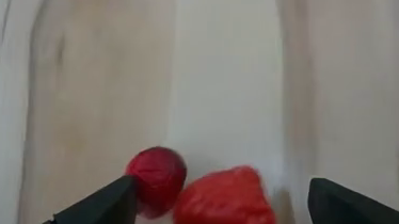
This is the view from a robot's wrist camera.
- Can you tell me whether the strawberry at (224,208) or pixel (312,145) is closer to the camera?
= strawberry at (224,208)
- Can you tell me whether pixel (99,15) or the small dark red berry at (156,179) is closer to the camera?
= small dark red berry at (156,179)
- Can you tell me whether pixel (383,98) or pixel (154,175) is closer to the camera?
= pixel (154,175)
